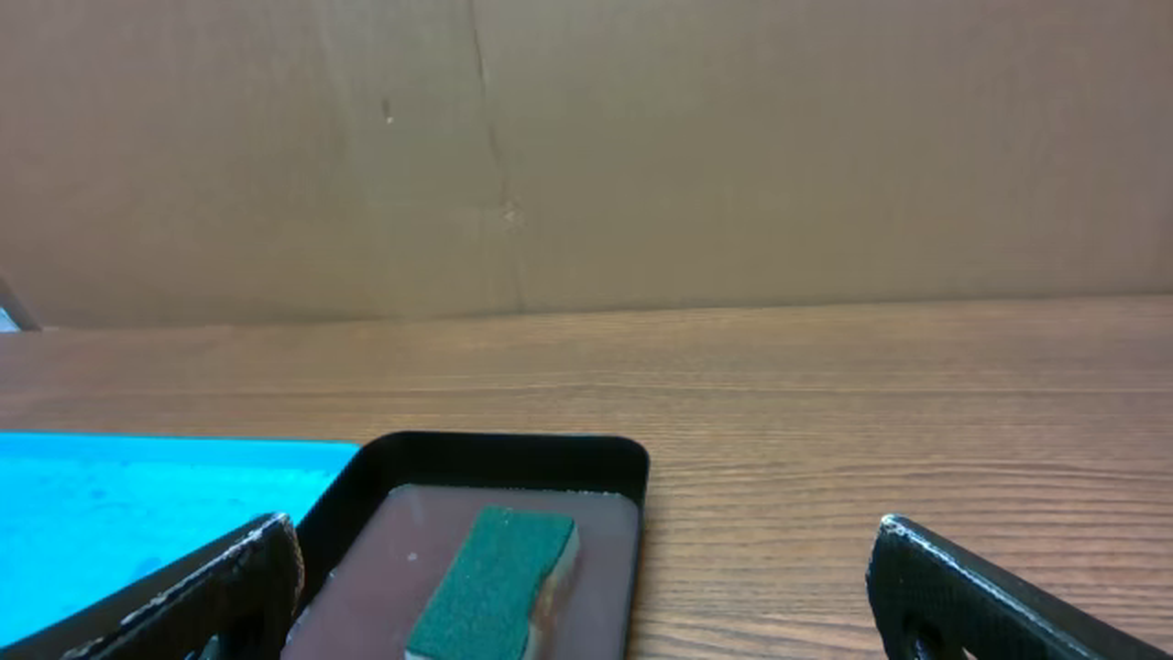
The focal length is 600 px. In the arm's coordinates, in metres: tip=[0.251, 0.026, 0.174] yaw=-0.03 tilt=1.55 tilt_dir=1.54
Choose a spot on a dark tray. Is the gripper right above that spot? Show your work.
Dark tray: pixel (587, 596)
Going straight down, the gripper lands: below the image
Offset right in the image: about -0.016 m
Offset up in the image: about 0.143 m
Image right, in the arm's axes = (cos(yaw), sin(yaw)) = (cos(-0.03), sin(-0.03)) = (1.000, -0.030)
Image up, in the arm's axes = (-sin(yaw), cos(yaw)) = (0.030, 1.000)
Move = offset right * image right + offset up * image up = -0.016 * (1.000, -0.030) + 0.143 * (0.030, 1.000) = (-0.012, 0.143) m
New position = tip + move = (0.251, 0.026) + (-0.012, 0.143) = (0.239, 0.169) m
Distance to move = sqrt((-0.012)^2 + 0.143^2) = 0.144 m
Lined up (within 0.02 m)? 0.144 >= 0.02, so no
